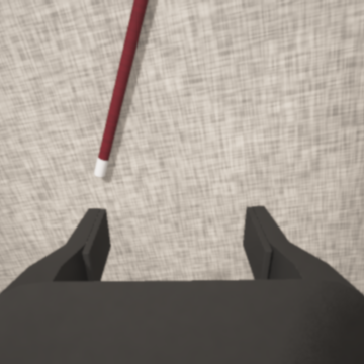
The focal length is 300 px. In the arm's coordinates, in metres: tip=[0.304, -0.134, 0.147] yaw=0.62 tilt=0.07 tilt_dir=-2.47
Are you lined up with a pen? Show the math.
Pen: at (120, 84)
Spot straight below the gripper: (183, 156)
Error right in the picture ≈ -0.036 m
Error up in the picture ≈ 0.048 m
Picture right, in the arm's axes = (cos(yaw), sin(yaw)) = (cos(0.62), sin(0.62)) = (0.814, 0.581)
Picture up, in the arm's axes = (-sin(yaw), cos(yaw)) = (-0.581, 0.814)
Move = error right × picture right + error up × picture up = -0.036 × (0.814, 0.581) + 0.048 × (-0.581, 0.814) = (-0.057, 0.018) m
Target = tip + move = (0.304, -0.134) + (-0.057, 0.018) = (0.247, -0.116) m
Distance to move = √((-0.057)² + 0.018²) = 0.060 m
Lined up (within 0.02 m)? 0.060 ≥ 0.02, so no
